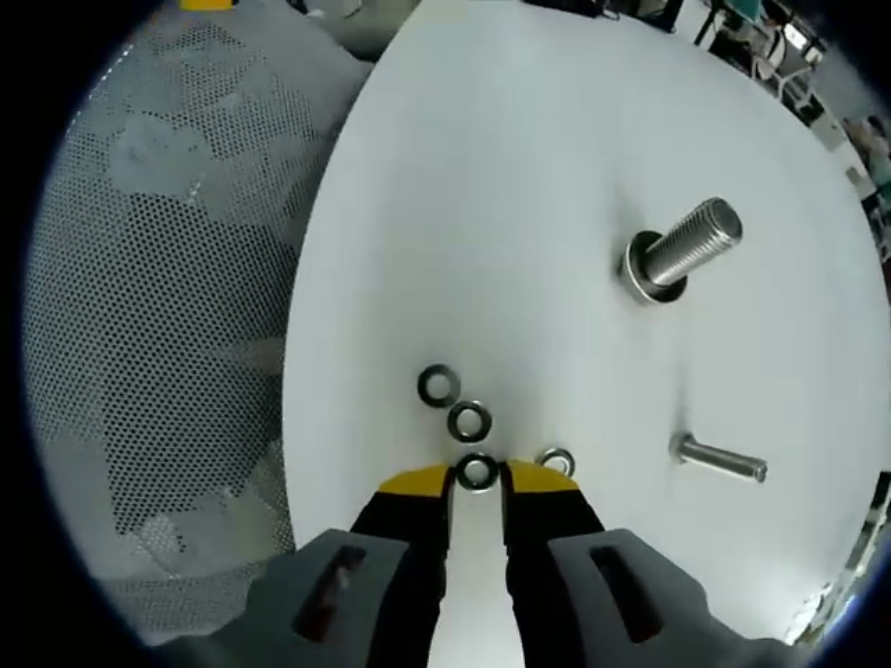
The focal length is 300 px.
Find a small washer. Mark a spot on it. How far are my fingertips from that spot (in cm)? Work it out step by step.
Where the fingertips would meet: at (491, 455), depth ~ 12.8 cm
Small washer: at (475, 407), depth ~ 12.6 cm
Forward = object depth - fingertip depth = 12.6 - 12.8 = -0.2 cm
Right of the fingertips ~ -0.8 cm
Down from the fingertips ~ -2.4 cm
Straight-line distance = sqrt(forward**2 + right**2 + down**2) = sqrt((-0.2)**2 + (-0.8)**2 + (-2.4)**2) = 2.5 cm
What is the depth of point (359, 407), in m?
0.129
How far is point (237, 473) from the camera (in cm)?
12.4
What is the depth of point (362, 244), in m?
0.142
